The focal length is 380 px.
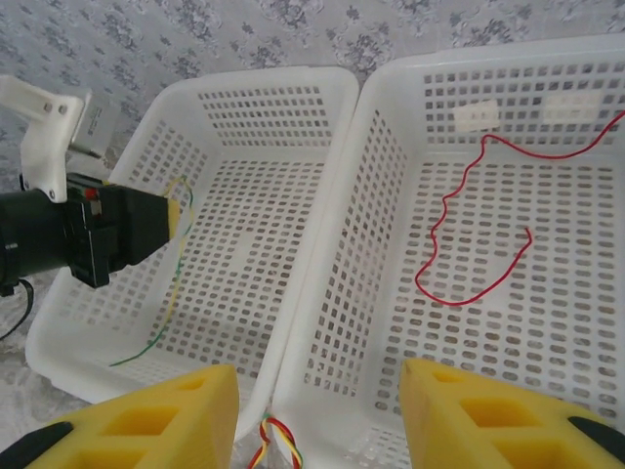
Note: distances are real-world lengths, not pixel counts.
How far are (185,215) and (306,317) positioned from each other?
0.28 meters

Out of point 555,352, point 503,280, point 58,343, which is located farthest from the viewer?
point 58,343

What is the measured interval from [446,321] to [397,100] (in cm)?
21.1

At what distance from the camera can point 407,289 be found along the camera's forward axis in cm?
36.2

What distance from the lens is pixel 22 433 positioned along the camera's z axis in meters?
0.44

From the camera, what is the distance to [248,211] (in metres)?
0.46

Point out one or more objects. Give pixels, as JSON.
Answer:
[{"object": "red cable", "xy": [455, 304]}]

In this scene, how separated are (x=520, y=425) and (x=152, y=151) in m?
0.47

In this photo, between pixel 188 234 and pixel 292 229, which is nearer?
pixel 292 229

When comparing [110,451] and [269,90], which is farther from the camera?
[269,90]

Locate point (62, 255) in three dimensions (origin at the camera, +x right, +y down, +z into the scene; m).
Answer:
(-0.164, 0.013, 0.247)

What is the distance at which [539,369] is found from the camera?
0.30 m

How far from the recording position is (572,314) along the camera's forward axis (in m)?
0.30

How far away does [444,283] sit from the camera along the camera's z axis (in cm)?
35.2

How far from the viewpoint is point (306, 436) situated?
25.0 centimetres

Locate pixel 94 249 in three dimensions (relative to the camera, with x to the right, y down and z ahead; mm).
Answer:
(-143, 10, 246)

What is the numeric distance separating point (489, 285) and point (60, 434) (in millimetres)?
335

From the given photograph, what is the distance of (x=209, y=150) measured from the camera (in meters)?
0.52
